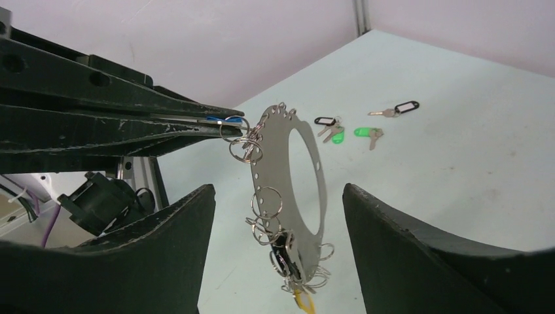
Along the approach vector, what's the offset from the TCP to the green key @ (338, 137)?
=> About 29.6cm
can u tell if the green key @ (338, 137) is left or right of gripper
=> Right
